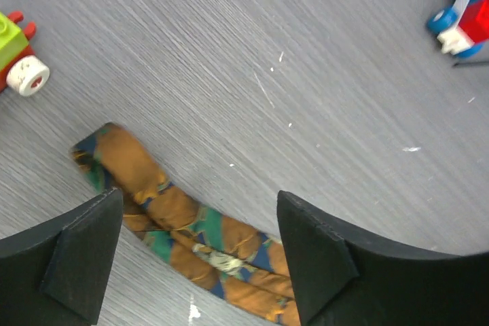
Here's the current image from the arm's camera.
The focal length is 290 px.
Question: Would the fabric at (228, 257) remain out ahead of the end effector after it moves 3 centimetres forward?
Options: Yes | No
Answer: No

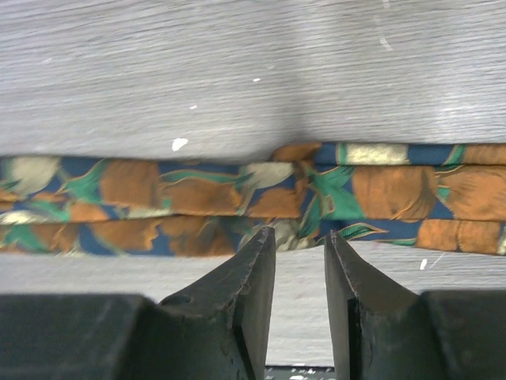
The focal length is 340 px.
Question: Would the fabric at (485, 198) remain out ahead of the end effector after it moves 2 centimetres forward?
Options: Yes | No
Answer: Yes

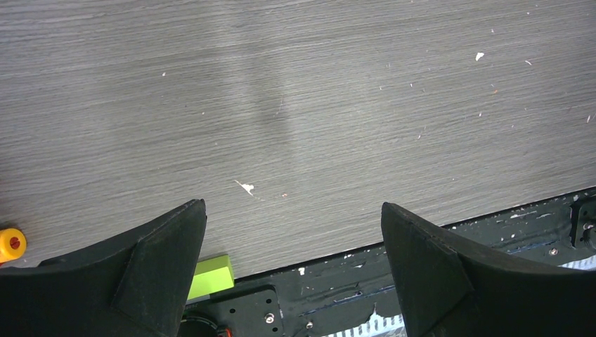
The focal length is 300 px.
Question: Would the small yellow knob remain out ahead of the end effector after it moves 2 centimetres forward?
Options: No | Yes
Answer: Yes

